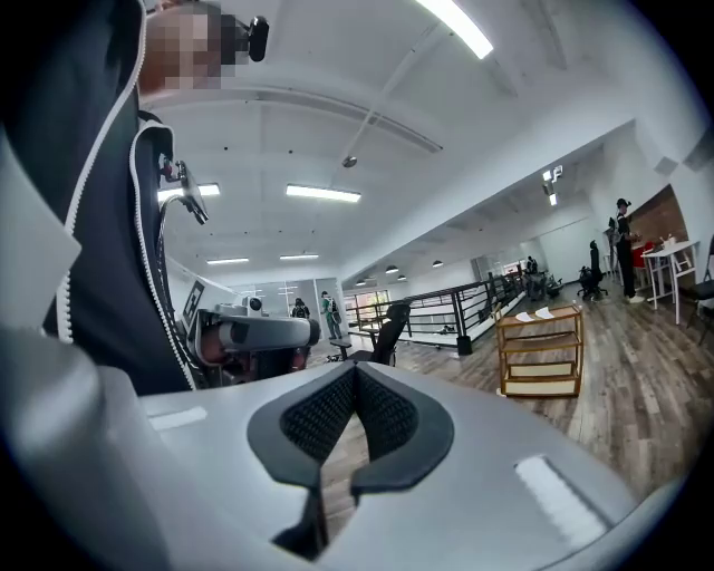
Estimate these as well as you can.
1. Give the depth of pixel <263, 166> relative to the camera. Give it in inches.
About 96.3 inches
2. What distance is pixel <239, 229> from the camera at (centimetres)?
About 406.6 centimetres
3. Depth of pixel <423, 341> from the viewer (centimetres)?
About 315.1 centimetres
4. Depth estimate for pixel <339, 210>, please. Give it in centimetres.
About 427.9 centimetres
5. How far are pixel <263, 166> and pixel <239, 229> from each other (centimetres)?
About 240.4 centimetres
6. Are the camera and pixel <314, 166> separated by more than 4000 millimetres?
No
